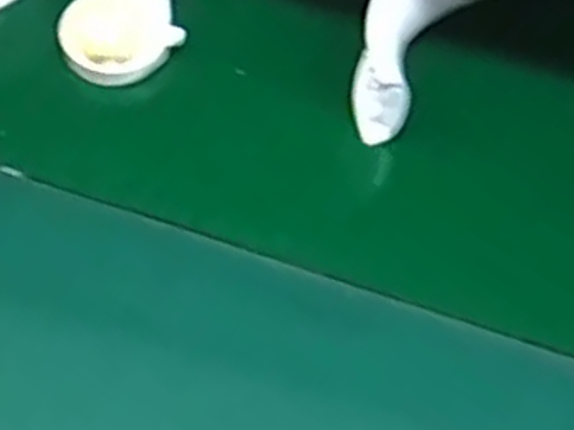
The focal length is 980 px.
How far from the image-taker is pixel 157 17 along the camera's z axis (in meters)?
0.435

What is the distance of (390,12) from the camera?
1.326 feet

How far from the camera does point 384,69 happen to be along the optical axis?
38.6 cm

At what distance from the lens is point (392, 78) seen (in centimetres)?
38.5

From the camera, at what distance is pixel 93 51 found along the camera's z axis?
0.428 m
